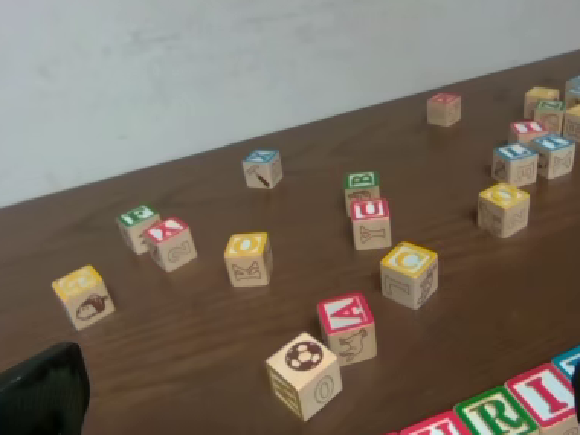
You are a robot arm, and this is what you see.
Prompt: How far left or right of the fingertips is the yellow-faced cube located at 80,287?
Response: It's 0.178 metres to the left.

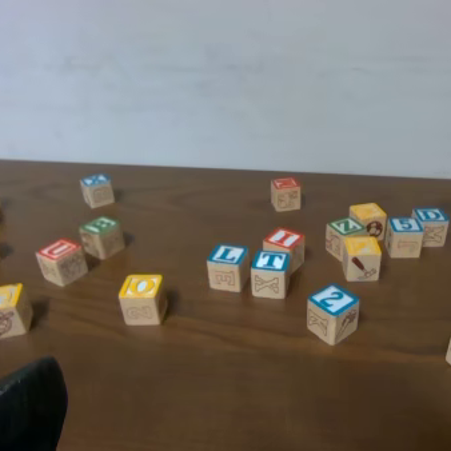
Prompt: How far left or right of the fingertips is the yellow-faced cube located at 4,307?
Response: It's 0.215 metres to the left.

